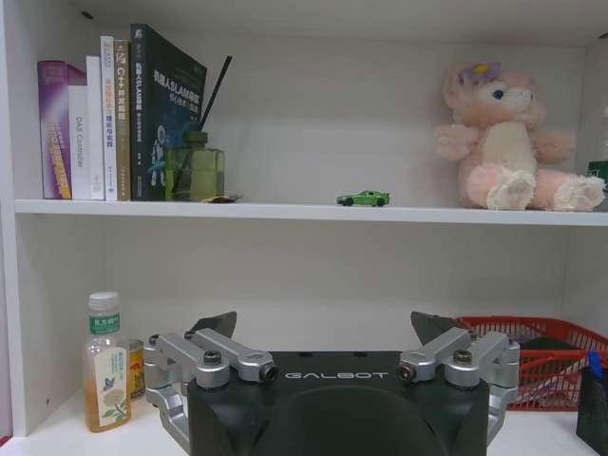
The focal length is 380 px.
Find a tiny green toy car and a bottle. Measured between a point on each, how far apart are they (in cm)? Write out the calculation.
Tiny green toy car: at (363, 198), depth ≈ 57.6 cm
Bottle: at (106, 366), depth ≈ 54.9 cm
Gap across the image ≈ 45.7 cm
Depth gap = 57.6 - 54.9 = 2.7 cm
Total distance = √(gap across the image² + depth gap²) = √(45.7² + 2.7²) = 45.8 cm
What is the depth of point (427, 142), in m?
0.75
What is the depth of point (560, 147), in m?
0.65
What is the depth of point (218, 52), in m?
0.72
